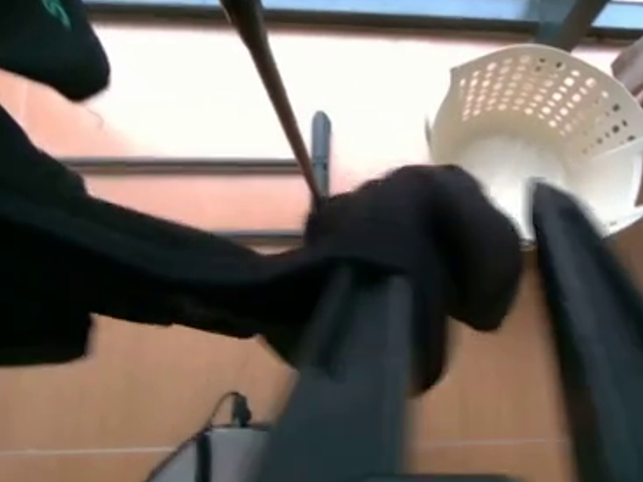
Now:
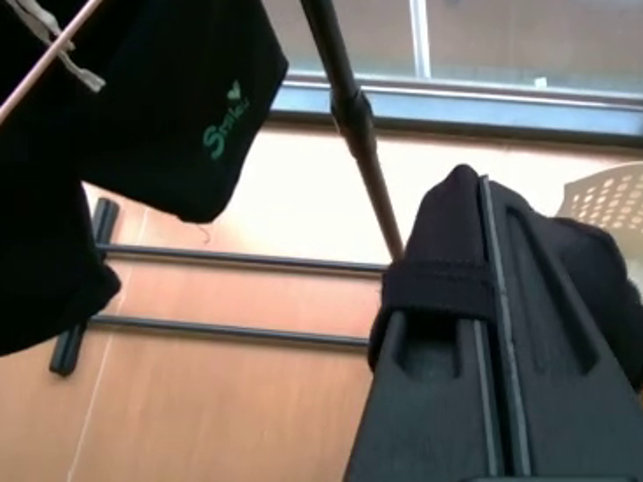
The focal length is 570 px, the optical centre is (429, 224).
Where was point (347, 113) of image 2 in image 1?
[236, 2]
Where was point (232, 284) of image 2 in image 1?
[129, 189]
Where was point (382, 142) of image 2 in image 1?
[275, 35]
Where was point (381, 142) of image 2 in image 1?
[273, 34]
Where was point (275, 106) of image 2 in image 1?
out of view
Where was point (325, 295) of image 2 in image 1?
[228, 192]
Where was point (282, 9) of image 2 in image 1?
out of view
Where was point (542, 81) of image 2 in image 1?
out of view
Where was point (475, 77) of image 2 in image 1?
out of view
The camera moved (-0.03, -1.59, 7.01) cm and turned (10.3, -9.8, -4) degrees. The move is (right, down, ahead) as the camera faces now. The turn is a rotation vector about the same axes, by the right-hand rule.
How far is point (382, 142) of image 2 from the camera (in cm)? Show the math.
In image 1: (275, 35)
Lens distortion: small
Without the rotation = (275, 35) rotated by (-10.3, 9.8, 4) degrees = (389, 141)
Shift in x = 389 - 382 = 7 px, too small to triangulate
Depth ~ 139.4 cm
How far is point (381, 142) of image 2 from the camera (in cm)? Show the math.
In image 1: (273, 34)
Lens distortion: small
Without the rotation = (273, 34) rotated by (-10.3, 9.8, 4) degrees = (388, 140)
Shift in x = 388 - 381 = 7 px, too small to triangulate
Depth ~ 139.4 cm
